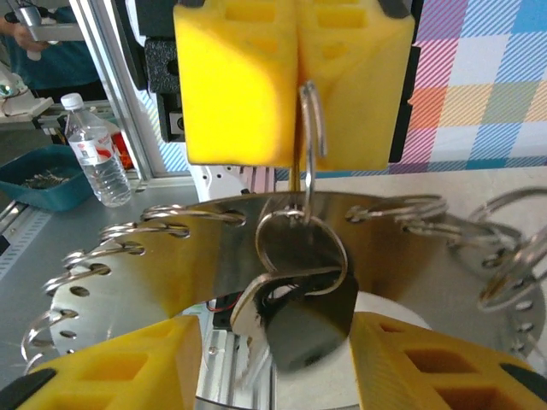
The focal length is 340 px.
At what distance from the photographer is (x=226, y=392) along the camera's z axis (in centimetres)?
39.7

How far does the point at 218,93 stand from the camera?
6.3 cm

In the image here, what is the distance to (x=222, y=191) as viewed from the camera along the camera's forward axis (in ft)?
1.406

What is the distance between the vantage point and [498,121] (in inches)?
27.50

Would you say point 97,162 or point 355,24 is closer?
point 355,24

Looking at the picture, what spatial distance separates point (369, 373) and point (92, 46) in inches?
27.76

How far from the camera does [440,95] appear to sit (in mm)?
665

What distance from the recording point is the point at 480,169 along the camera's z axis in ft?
2.303

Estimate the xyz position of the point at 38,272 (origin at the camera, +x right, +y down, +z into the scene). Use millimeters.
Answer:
(-396, 115, 571)

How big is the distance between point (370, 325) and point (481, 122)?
777mm

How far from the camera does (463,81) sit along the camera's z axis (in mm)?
647

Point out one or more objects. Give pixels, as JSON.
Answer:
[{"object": "small ring", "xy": [300, 243]}, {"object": "thin silver ring", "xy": [309, 120]}, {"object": "key", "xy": [303, 330]}]

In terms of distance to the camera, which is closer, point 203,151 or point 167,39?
point 203,151

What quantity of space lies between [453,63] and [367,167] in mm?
697

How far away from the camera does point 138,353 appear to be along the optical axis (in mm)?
71

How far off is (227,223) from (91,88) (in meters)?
1.344

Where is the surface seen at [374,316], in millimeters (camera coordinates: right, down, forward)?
(27, 28, 86)

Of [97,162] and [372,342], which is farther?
[97,162]
